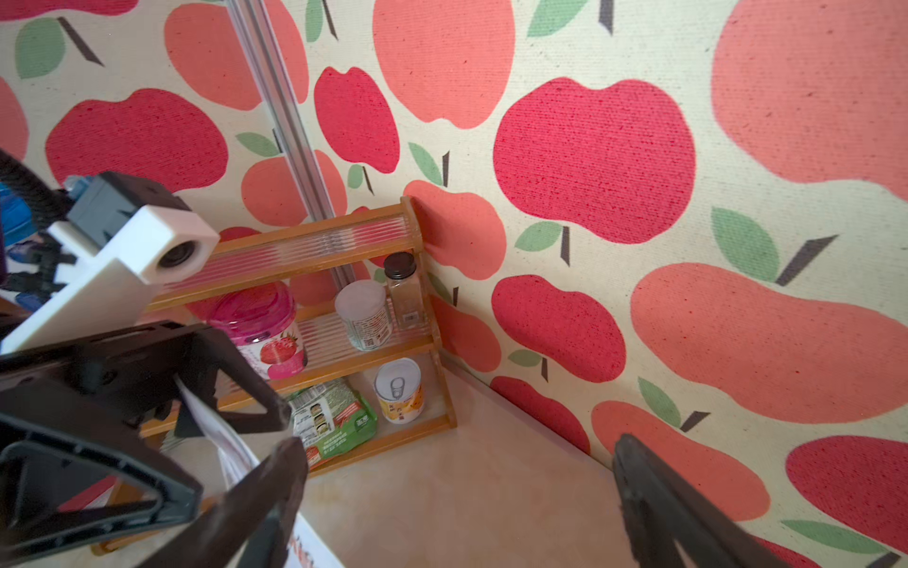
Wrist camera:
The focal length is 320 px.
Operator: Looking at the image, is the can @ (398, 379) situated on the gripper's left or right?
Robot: Left
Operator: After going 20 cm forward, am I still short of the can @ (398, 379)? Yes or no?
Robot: Yes
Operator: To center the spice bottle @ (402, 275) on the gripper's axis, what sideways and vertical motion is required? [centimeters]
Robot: Left: 7.5 cm, then down: 10.2 cm
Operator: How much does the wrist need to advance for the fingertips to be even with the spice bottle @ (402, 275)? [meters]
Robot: Around 0.317 m
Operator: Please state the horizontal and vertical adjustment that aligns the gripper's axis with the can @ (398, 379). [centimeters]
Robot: Left: 9.5 cm, then down: 27.9 cm
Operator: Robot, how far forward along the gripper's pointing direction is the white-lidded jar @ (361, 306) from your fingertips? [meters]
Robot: Around 0.303 m
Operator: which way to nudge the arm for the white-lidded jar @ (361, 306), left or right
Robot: Left
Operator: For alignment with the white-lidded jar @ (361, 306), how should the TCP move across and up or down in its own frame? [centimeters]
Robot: Left: 13.2 cm, then down: 14.0 cm
